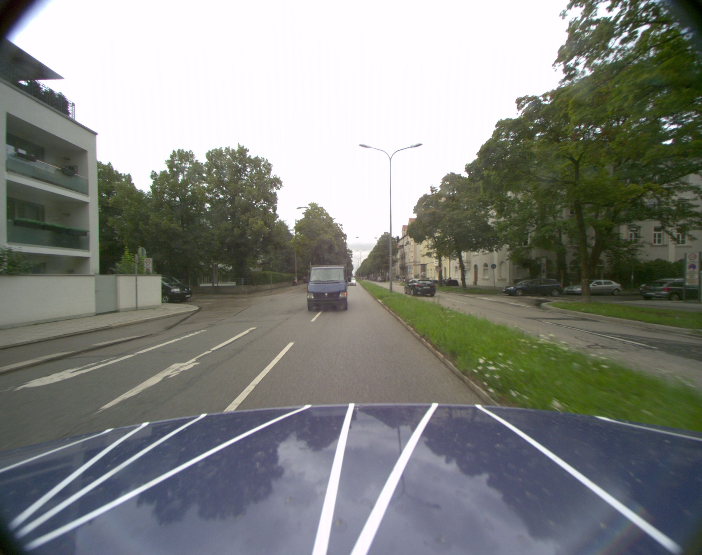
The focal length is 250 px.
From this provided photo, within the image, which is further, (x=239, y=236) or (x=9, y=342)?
(x=239, y=236)

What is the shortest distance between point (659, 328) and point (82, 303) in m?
20.4

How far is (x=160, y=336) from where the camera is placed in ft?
27.0

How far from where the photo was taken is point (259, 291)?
27.2 meters

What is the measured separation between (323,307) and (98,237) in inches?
521

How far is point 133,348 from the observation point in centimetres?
662

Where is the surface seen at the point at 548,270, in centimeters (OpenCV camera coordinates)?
(2108, -107, 2649)

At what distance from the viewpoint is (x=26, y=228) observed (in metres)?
10.4

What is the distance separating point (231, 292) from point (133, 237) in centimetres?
876

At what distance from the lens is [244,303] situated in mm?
16731

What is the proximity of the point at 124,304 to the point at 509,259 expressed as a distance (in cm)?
3301

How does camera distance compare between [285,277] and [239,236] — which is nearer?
[239,236]

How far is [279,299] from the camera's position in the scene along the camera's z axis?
62.6 feet

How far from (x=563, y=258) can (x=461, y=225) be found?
1218 centimetres

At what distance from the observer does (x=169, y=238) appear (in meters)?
20.8

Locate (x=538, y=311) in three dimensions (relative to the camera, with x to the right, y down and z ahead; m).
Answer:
(9.66, 1.63, 12.82)

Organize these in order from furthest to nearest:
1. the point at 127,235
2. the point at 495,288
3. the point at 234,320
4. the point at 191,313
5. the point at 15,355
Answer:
the point at 495,288, the point at 127,235, the point at 191,313, the point at 234,320, the point at 15,355

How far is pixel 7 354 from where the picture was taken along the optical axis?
586cm

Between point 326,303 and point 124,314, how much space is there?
30.4 feet

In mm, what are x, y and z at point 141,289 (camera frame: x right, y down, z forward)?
(-10429, 433, 12198)

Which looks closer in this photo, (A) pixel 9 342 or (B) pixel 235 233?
(A) pixel 9 342

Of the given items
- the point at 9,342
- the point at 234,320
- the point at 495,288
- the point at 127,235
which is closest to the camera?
the point at 9,342

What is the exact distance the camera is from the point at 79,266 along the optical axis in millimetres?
13017
